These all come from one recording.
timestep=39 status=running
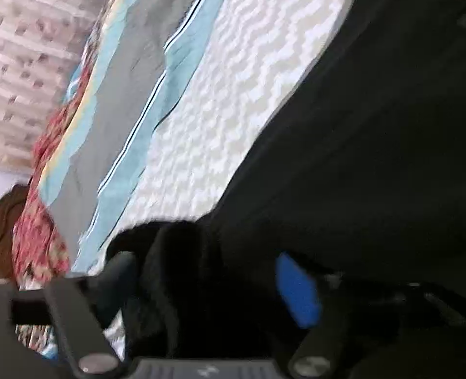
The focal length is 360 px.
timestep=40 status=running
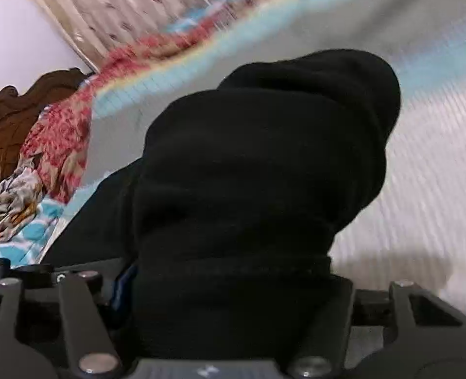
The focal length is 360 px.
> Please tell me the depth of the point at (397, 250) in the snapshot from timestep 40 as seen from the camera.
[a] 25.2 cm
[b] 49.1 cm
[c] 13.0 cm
[a]
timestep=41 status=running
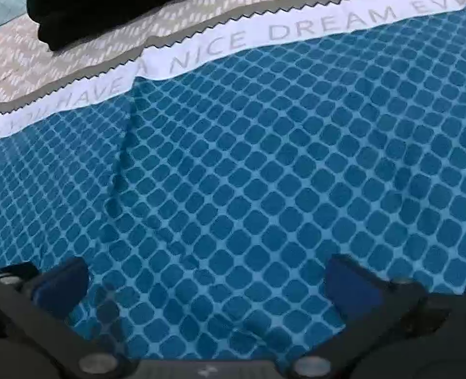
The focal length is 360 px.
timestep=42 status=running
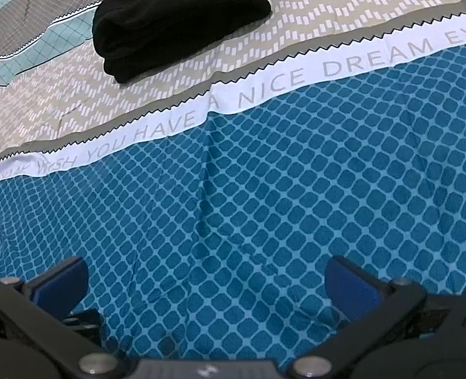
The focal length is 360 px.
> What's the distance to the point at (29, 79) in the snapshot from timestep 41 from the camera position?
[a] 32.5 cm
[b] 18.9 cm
[a]
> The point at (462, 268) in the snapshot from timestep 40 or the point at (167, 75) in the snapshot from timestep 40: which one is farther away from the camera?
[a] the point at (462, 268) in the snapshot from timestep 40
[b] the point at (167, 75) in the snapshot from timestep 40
[b]
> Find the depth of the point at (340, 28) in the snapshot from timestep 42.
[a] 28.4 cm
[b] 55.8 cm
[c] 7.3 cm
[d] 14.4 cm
[a]
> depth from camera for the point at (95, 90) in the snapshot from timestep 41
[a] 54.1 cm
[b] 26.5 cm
[b]
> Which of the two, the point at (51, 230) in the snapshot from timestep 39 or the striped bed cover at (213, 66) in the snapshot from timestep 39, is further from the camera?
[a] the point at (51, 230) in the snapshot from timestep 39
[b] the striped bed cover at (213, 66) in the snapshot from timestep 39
[a]
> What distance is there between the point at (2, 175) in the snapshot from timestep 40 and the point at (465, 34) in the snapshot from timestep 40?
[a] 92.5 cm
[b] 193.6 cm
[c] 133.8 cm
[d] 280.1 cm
[c]
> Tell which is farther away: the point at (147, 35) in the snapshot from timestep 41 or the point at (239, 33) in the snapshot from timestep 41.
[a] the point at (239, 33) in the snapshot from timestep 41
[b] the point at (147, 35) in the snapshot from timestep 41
[b]
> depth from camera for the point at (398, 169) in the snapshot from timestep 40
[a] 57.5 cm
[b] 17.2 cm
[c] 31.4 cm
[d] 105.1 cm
[c]
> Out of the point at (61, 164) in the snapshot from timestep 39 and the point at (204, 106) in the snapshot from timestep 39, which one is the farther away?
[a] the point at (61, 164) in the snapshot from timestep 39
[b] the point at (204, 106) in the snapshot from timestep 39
[a]
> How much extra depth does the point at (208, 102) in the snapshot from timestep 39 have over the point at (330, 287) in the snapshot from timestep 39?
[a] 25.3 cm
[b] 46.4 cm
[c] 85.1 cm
[a]
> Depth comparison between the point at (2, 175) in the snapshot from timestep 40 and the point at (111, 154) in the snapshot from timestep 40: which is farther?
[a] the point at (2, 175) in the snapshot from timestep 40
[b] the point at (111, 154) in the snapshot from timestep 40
[a]
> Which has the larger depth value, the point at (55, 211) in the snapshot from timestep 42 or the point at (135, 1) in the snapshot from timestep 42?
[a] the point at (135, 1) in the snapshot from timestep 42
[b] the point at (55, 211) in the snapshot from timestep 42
[a]
